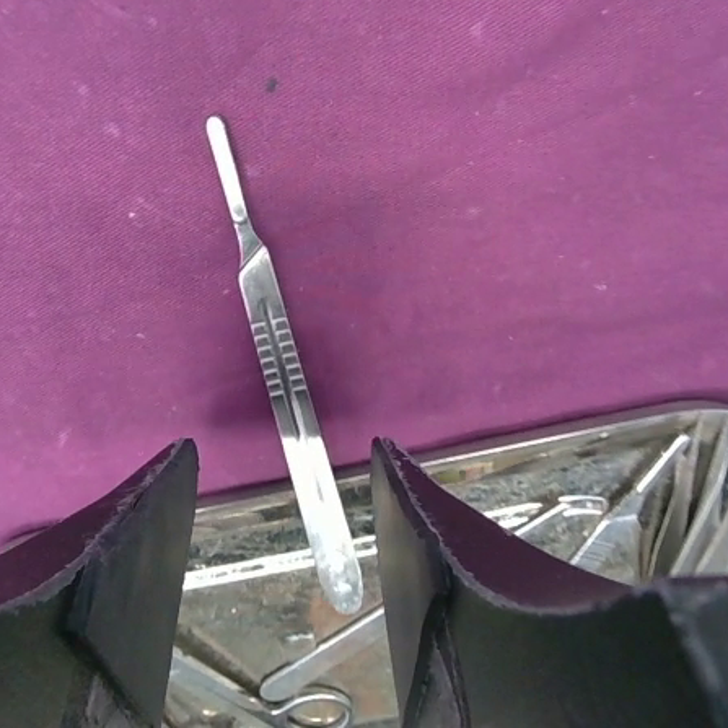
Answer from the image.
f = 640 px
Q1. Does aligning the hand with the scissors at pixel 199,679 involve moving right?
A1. No.

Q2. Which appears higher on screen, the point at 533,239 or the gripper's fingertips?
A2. The point at 533,239.

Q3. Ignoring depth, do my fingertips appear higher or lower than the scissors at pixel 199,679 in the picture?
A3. Higher.

